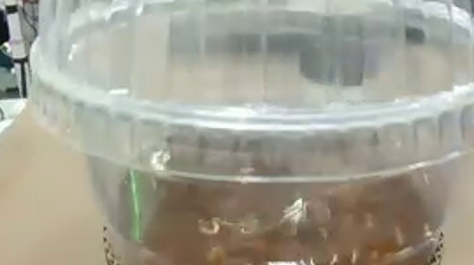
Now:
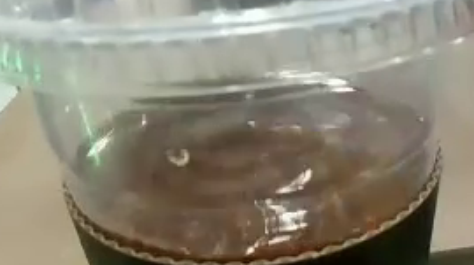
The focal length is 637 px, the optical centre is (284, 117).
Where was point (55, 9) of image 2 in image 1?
moved
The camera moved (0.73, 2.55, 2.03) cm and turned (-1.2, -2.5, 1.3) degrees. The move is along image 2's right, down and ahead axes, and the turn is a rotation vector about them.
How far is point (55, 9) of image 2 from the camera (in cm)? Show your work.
Match in image 1: it moved, so can't triangulate
Depth ≈ 8.4 cm
